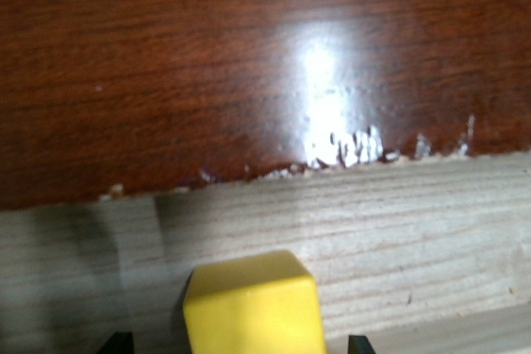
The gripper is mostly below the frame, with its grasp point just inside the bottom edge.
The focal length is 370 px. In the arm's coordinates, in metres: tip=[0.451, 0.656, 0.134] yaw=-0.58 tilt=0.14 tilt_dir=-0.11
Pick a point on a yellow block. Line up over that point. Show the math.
Yellow block: at (252, 311)
Going straight down, the gripper lands at: (244, 344)
Gap right in the image ≈ 0.000 m
Gap up in the image ≈ 0.025 m
Image right, in the arm's axes = (cos(yaw), sin(yaw)) = (cos(-0.58), sin(-0.58)) = (0.836, -0.548)
Image up, in the arm's axes = (-sin(yaw), cos(yaw)) = (0.548, 0.836)
Move = gap right × image right + gap up × image up = 0.000 × (0.836, -0.548) + 0.025 × (0.548, 0.836) = (0.014, 0.021) m
Goal = tip + move = (0.451, 0.656) + (0.014, 0.021) = (0.465, 0.677) m
Distance to move = √(0.014² + 0.021²) = 0.025 m
Lined up before the move (within 0.02 m)? 0.025 ≥ 0.02, so no
